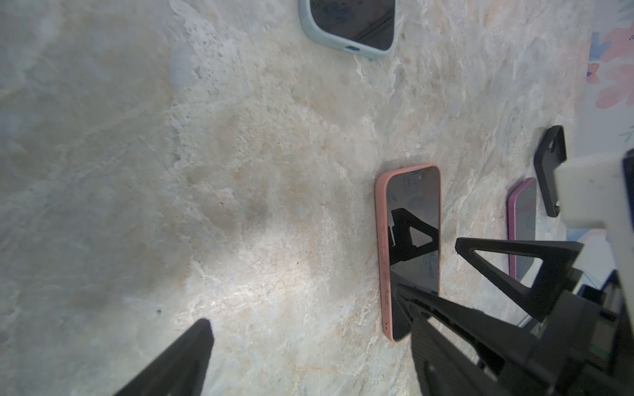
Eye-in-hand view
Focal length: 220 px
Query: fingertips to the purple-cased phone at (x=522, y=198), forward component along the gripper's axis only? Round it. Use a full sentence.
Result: The approach depth from the fingertips to the purple-cased phone at (x=522, y=198) is about 0.21 meters.
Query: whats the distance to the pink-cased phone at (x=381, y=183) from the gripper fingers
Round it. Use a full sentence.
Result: Distance from the claw tips to the pink-cased phone at (x=381, y=183) is estimated at 0.12 meters.
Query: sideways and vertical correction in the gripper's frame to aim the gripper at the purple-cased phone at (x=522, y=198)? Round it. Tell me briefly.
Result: Move 0.30 meters to the right and 0.05 meters down.
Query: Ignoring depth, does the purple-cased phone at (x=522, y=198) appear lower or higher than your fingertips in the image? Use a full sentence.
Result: The purple-cased phone at (x=522, y=198) is higher in the image.
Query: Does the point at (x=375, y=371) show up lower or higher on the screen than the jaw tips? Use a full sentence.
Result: In the camera image, the point at (x=375, y=371) appears lower than the jaw tips.
